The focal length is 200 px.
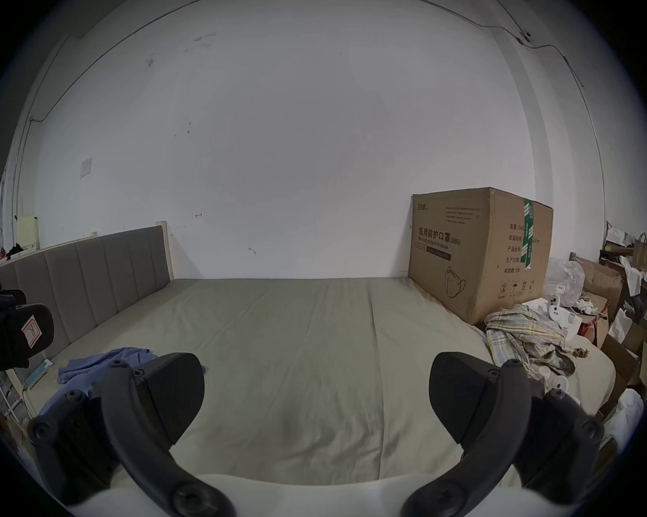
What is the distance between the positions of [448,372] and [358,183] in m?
1.097

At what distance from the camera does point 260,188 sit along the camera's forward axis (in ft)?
3.367

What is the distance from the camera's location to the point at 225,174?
0.991m

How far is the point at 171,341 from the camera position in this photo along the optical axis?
483 mm

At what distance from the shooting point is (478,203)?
22.37 inches

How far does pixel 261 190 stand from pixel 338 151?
1.529 ft

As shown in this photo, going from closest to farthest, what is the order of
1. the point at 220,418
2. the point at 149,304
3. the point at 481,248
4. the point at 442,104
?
the point at 220,418 < the point at 481,248 < the point at 149,304 < the point at 442,104

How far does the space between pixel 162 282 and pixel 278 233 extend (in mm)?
772

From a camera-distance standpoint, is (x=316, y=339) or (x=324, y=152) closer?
(x=316, y=339)

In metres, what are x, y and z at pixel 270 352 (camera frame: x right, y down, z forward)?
(-0.143, 0.257, 0.504)

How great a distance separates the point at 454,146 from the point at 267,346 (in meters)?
1.466

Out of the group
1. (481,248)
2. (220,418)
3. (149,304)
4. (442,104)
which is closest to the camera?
(220,418)

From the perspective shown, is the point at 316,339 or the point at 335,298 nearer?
the point at 316,339

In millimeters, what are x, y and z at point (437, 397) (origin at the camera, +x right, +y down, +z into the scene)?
(51, 62, 68)

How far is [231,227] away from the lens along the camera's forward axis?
1059mm

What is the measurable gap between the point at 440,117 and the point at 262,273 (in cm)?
149.5

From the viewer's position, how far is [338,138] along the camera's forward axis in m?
0.991

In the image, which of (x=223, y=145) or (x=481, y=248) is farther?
(x=223, y=145)

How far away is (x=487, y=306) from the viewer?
58.5 centimetres

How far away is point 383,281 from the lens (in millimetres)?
1082

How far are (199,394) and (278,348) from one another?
49.7 centimetres

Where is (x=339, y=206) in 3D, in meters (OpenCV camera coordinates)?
(0.087, -0.283, 1.077)

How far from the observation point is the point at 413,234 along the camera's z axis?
1.109m
